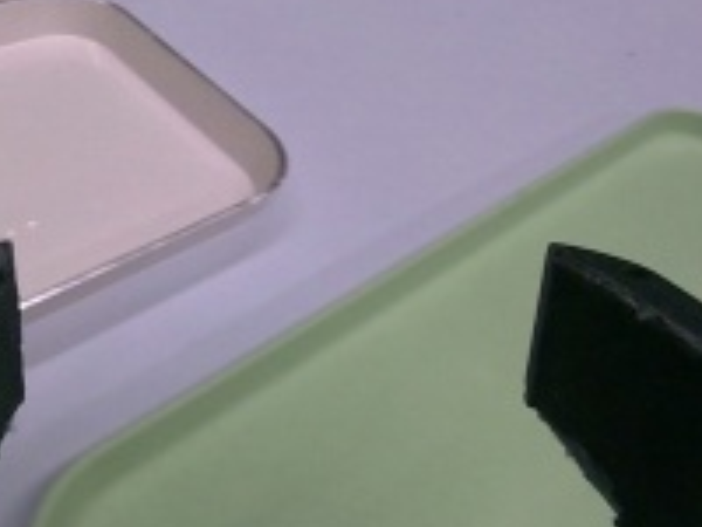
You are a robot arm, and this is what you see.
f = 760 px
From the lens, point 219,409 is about 21.6 centimeters away.
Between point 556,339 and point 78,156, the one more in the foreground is point 556,339.
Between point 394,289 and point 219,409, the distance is 7.8 centimeters.
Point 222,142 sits 31.0 centimeters from the camera.
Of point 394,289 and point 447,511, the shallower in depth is point 447,511.
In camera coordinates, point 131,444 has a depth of 19.5 centimeters.
